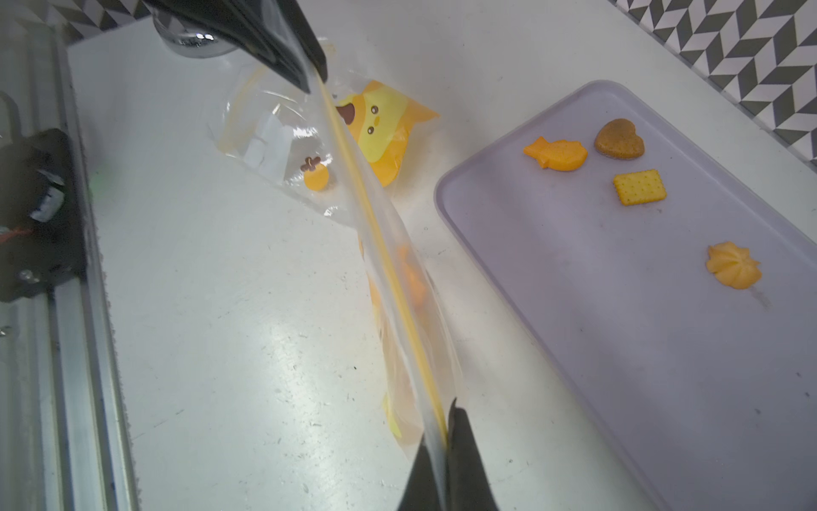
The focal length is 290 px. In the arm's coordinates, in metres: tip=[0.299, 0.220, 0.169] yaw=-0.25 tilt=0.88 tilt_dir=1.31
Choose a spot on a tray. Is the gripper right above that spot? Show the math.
Tray: pixel (685, 359)
Where the gripper would land: (424, 410)
Gap right in the picture ≈ 0.233 m
Gap up in the picture ≈ 0.041 m
Picture right, in the arm's axes = (cos(yaw), sin(yaw)) = (cos(-0.25), sin(-0.25)) = (0.969, -0.247)
Picture up, in the arm's axes = (-sin(yaw), cos(yaw)) = (0.247, 0.969)
Move = gap right * picture right + gap up * picture up = 0.233 * (0.969, -0.247) + 0.041 * (0.247, 0.969) = (0.236, -0.018) m
New position = tip + move = (0.299, 0.220) + (0.236, -0.018) = (0.535, 0.202) m
Distance to move = sqrt(0.236^2 + (-0.018)^2) = 0.237 m
Lined up (within 0.02 m)? 0.237 >= 0.02, so no
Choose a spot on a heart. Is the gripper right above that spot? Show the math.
Heart: pixel (619, 144)
Where the gripper would land: (424, 410)
Gap right in the picture ≈ 0.218 m
Gap up in the picture ≈ 0.256 m
Picture right, in the arm's axes = (cos(yaw), sin(yaw)) = (cos(-0.25), sin(-0.25)) = (0.969, -0.247)
Picture up, in the arm's axes = (-sin(yaw), cos(yaw)) = (0.247, 0.969)
Move = gap right * picture right + gap up * picture up = 0.218 * (0.969, -0.247) + 0.256 * (0.247, 0.969) = (0.274, 0.194) m
New position = tip + move = (0.299, 0.220) + (0.274, 0.194) = (0.573, 0.414) m
Distance to move = sqrt(0.274^2 + 0.194^2) = 0.336 m
Lined up (within 0.02 m)? 0.336 >= 0.02, so no
